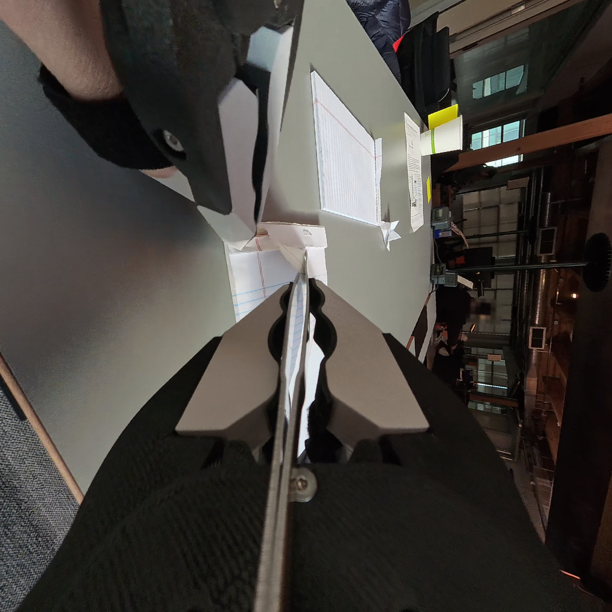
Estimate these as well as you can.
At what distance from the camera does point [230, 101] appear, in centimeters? The distance from the camera to point [230, 101] is 7.1 centimeters.
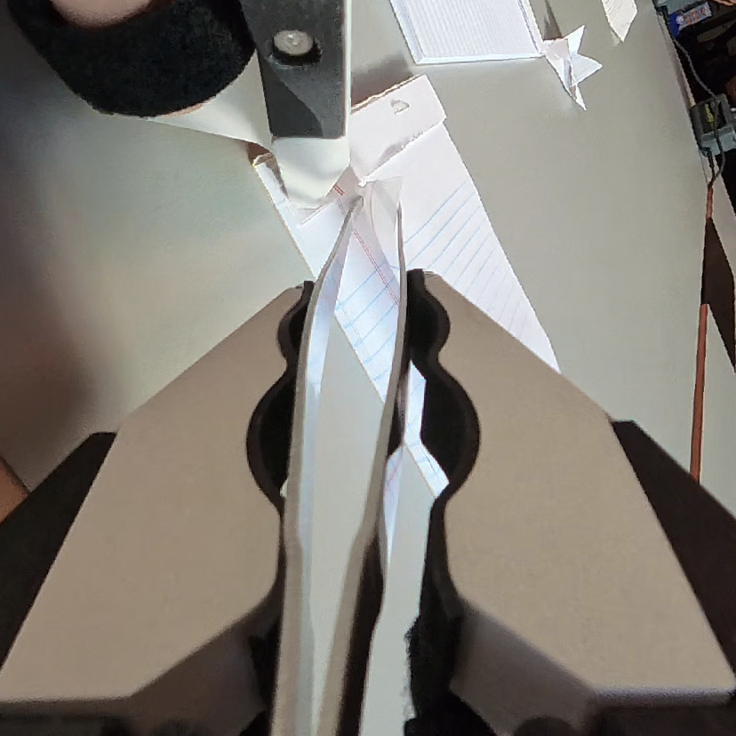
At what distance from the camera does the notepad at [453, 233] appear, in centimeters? The distance from the camera to the notepad at [453, 233] is 29.2 centimeters.
